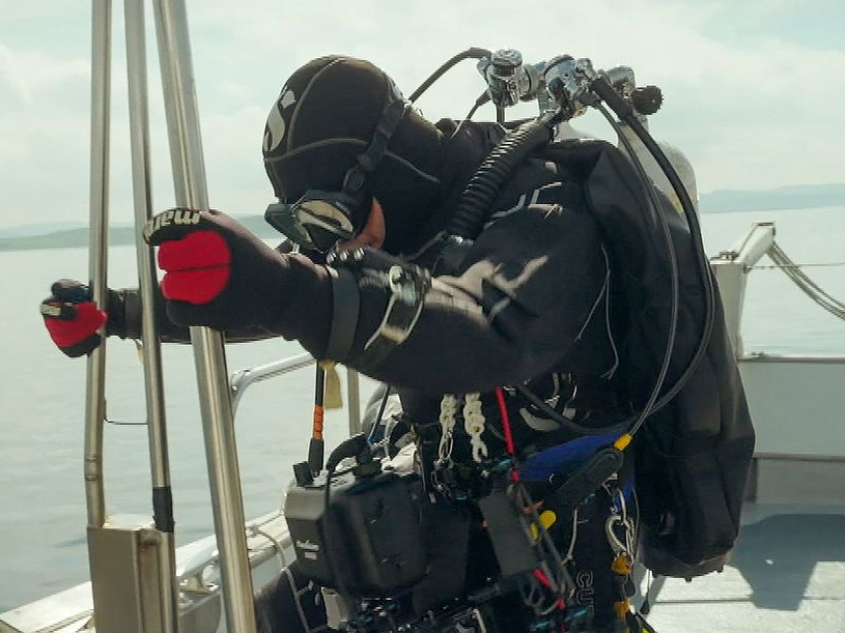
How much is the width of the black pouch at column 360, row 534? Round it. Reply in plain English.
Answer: About 0.2 m.
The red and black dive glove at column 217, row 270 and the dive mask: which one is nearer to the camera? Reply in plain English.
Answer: The closer one is the red and black dive glove.
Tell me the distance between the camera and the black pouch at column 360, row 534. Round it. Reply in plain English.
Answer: Estimated at 2.0 m.
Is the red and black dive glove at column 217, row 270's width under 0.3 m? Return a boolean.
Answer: true
